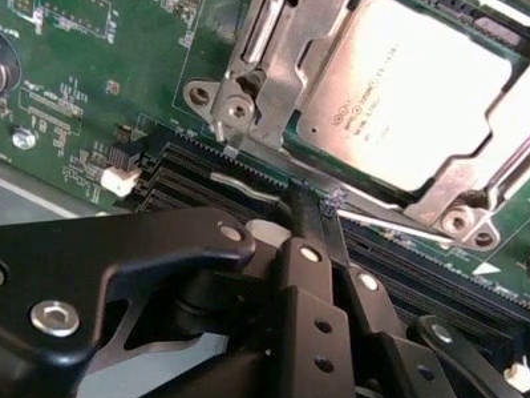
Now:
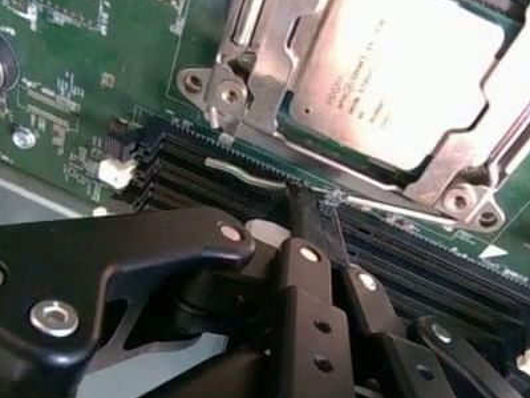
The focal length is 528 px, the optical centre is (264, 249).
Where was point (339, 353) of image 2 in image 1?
on the gripper
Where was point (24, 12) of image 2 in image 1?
[29, 16]
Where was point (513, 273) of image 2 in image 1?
[504, 289]
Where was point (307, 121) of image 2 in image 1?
[313, 140]
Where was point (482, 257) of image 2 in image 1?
[476, 274]
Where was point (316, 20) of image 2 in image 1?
[328, 44]
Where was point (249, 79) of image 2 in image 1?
[257, 96]
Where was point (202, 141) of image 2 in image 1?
[206, 152]
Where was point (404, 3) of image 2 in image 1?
[416, 33]
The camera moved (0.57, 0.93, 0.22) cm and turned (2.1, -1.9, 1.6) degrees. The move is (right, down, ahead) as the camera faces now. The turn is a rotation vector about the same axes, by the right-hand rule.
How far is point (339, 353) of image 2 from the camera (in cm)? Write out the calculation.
In image 1: it moves with the camera, so can't triangulate
Depth by eye ≈ 8.8 cm
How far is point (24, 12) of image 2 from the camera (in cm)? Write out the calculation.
In image 1: (29, 16)
Lens distortion: small
With the camera's turn undone = (29, 16) rotated by (-2.1, 1.9, -1.6) degrees = (47, 48)
Disparity in y = 48 - 12 = 36 px
Pixels from centre = 48 - 249 = -201 px
Depth = (focal length × move down - pixels from centre × move ahead) / disparity = (528 × 0.93 - (-201) × 0.22) / 36 = (491.04 - (-44.22)) / 36 = 535.26 / 36 = 14.9 cm
